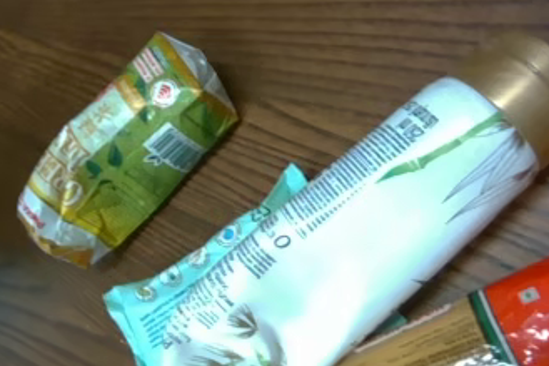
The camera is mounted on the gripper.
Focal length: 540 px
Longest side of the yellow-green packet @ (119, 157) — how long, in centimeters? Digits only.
13.3
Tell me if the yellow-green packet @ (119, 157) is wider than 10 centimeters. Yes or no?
no
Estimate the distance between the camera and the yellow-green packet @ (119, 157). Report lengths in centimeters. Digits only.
28.9
